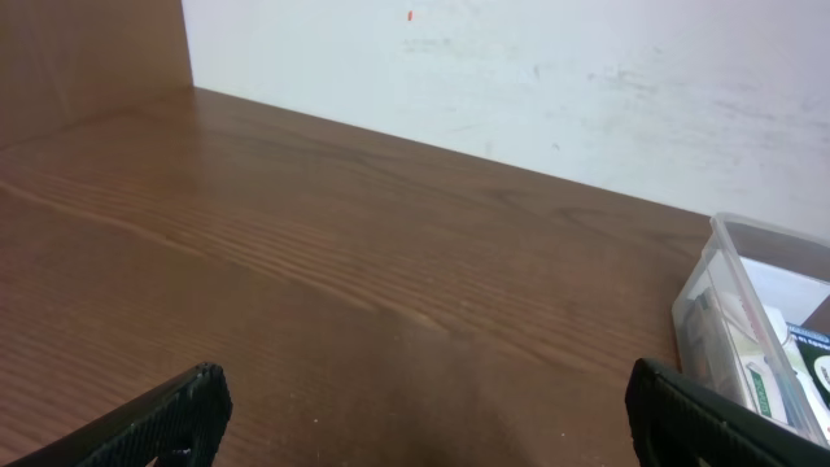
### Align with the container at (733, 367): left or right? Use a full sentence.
Compared with the jaws, the container at (733, 367) is off to the right.

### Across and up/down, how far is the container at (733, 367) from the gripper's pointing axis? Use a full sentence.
To center the container at (733, 367) on the tool axis, the gripper moves 20.3 cm to the right and 12.2 cm down.

